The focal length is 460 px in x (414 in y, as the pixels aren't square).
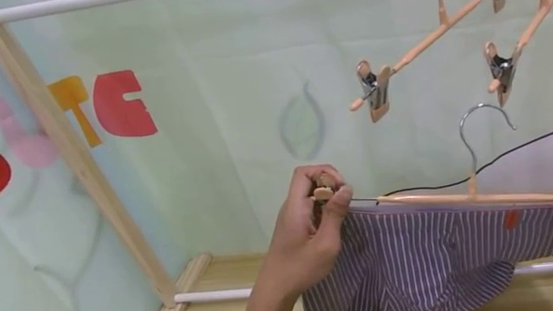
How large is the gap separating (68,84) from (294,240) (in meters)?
0.388

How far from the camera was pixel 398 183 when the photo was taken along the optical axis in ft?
2.067

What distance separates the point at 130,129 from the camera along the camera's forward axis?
66.8 centimetres

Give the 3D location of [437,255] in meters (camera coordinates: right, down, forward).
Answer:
(0.153, 0.106, 0.411)

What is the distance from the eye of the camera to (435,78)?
555 millimetres

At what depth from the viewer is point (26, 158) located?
0.537 meters

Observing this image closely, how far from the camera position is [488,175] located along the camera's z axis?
595 mm

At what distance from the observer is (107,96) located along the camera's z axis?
64.6cm

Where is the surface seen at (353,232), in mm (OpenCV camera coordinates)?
(73, 81, 424)

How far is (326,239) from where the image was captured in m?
0.373

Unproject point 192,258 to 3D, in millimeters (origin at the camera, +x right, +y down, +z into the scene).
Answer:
(-133, 186, 768)

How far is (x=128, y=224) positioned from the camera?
618 mm

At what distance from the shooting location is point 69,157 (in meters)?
0.566
